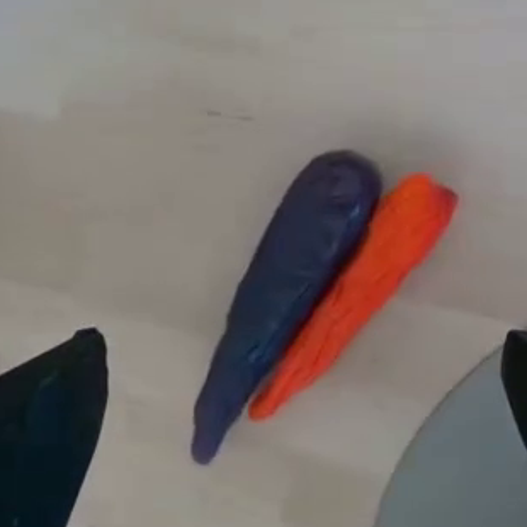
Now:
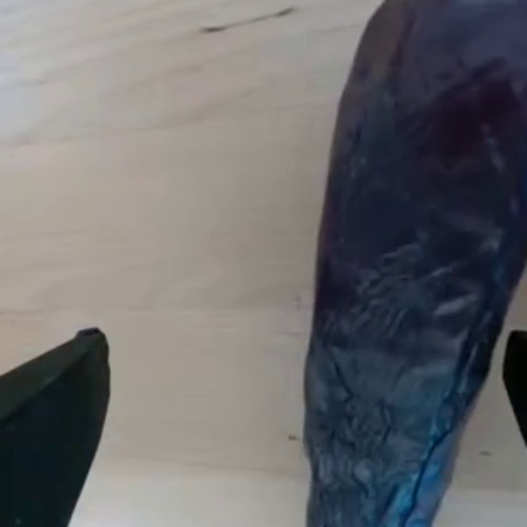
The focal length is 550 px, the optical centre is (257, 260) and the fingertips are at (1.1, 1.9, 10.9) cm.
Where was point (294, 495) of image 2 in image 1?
[204, 351]
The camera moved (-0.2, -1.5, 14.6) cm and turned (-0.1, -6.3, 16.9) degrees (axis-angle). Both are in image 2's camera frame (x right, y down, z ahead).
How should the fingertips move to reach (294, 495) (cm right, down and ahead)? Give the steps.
Match in image 1: (204, 351)
Lens distortion: small
With the camera's turn undone = (204, 351) rotated by (0.1, 6.3, -16.9) degrees = (292, 352)
Parallax in y = 352 − 495 = -143 px
Pixels from centre = 352 − 260 = 92 px
Depth = (focal length × move down − pixels from centre × move ahead) / parallax = (550 × (-1.5) − 92 × 14.6) / (-143) = (-825 − 1343.2) / (-143) = -2168.2 / (-143) = 15.2 cm
Right of the camera = (x − centre x) × depth / focal length = (294 − 257) × 15.2 / 550 = 1.0 cm
Down from the camera = (y − centre y) × depth / focal length = (495 − 260) × 15.2 / 550 = 6.5 cm
Offset = (right, down, depth) − fingertips = (1.0, 6.5, 15.2) − (1.1, 1.9, 10.9) = (-0.1, 4.6, 4.3) cm
Between the fingers? no
